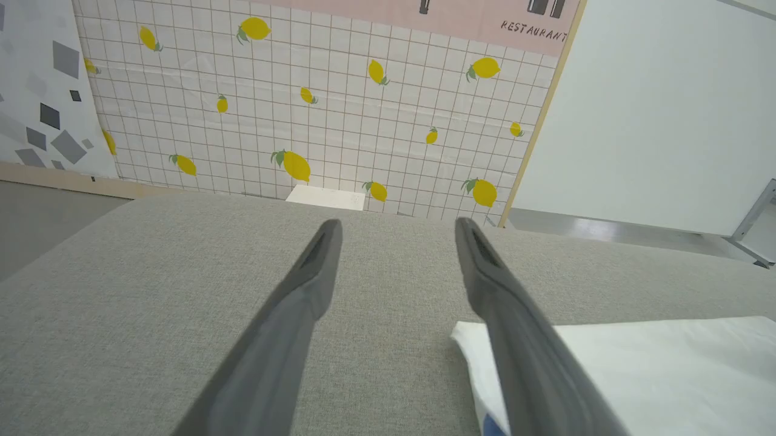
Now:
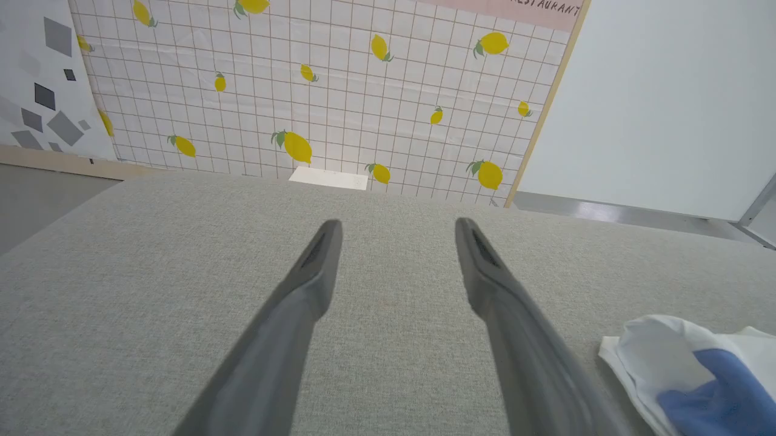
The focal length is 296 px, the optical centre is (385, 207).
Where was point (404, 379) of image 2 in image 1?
[395, 396]
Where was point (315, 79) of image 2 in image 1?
[314, 101]
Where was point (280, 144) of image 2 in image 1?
[279, 163]
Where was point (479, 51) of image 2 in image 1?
[471, 75]
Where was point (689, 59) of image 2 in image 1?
[675, 80]
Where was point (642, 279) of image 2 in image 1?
[626, 297]
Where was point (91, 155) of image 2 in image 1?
[93, 173]
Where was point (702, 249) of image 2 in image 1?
[688, 267]
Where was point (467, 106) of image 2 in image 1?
[461, 127]
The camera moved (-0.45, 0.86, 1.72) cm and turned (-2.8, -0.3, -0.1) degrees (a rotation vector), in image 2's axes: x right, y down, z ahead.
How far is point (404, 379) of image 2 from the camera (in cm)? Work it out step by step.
In image 1: (395, 396)
Lens distortion: small
Corrected for the turn = (395, 396) rotated by (2.8, 0.3, 0.1) degrees = (396, 376)
Shift in x = 396 - 404 = -8 px, too small to triangulate
Depth by eye ≈ 18.9 cm
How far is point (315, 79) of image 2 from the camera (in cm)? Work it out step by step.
In image 1: (314, 101)
Lens distortion: small
Corrected for the turn = (314, 101) rotated by (2.8, 0.3, 0.1) degrees = (315, 84)
Shift in y = 84 - 79 = 5 px, too small to triangulate
Depth by eye ≈ 78.5 cm
